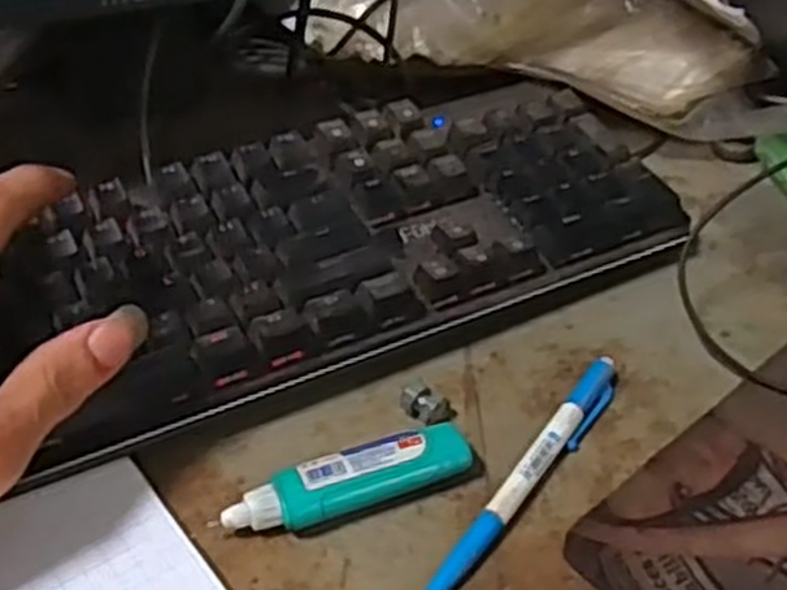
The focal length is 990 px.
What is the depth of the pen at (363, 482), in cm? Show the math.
Edges: (221, 526), (468, 441)
Real size across the line of sight: about 9.3 cm
Apparent size = sqrt((468 - 221)^2 + (526 - 441)^2) = 261 px
Distance from the camera = focal length * real size / apparent size = 990 * 9.3 / 261 = 35.3 cm
